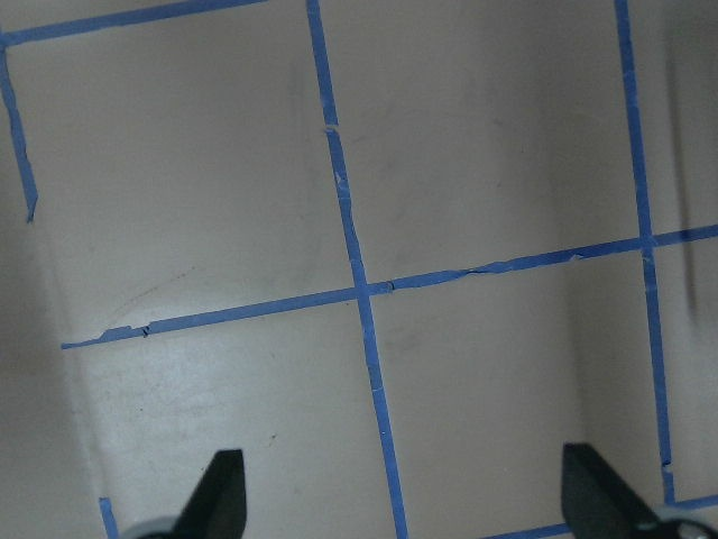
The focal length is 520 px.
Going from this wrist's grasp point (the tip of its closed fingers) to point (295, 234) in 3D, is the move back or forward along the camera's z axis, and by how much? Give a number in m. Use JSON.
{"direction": "forward", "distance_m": 0.256}

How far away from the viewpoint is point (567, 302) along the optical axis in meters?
0.43

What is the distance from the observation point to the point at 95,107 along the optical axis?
0.40 meters

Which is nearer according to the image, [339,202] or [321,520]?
[339,202]

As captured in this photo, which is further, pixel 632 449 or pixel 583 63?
pixel 632 449

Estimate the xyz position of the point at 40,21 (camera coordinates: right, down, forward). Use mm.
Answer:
(-246, -185, 390)

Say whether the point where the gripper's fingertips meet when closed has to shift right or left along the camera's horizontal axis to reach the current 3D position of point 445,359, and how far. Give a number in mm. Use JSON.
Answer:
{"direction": "right", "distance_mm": 56}

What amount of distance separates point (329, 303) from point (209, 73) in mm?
202

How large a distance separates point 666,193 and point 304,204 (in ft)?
0.96

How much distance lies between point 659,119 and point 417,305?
24.3cm

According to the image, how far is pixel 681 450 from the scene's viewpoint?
449 millimetres

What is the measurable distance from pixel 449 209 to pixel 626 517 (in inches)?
12.72

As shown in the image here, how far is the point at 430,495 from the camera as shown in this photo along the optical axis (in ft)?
1.47

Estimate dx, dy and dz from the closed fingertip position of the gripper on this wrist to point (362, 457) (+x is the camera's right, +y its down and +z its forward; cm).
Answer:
(-1.3, 10.3, 28.2)

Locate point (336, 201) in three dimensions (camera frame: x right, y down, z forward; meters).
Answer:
(-0.024, -0.051, 0.414)

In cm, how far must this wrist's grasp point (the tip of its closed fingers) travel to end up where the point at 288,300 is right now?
27.5

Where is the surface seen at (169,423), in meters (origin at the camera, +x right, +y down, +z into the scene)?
(-0.163, 0.132, 0.433)

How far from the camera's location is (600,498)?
0.12 m

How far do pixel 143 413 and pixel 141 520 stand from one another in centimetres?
9.6

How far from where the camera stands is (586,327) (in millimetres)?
433

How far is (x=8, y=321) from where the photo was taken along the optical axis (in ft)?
1.37

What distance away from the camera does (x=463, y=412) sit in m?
0.44

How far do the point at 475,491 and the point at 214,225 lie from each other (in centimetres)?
31.5

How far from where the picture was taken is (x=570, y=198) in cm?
41.9

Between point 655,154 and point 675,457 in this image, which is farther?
point 675,457
